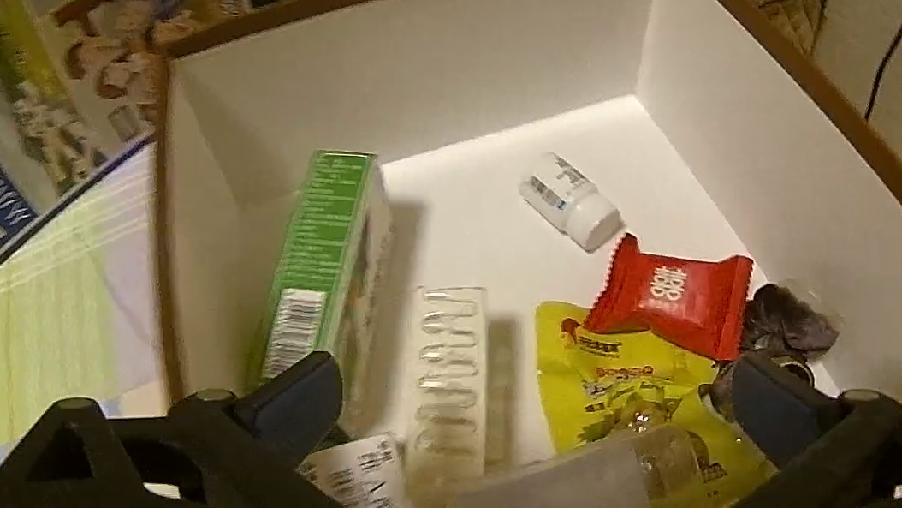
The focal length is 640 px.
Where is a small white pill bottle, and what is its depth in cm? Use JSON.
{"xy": [572, 201], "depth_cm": 30.6}
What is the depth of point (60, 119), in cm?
28.4
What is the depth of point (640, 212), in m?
0.334
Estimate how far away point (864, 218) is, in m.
0.229
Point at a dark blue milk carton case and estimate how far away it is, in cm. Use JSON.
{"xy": [15, 21], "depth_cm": 23.1}
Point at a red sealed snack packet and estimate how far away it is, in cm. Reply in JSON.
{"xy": [670, 295], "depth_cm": 26.9}
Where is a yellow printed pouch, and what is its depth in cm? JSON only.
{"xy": [623, 390], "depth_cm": 26.1}
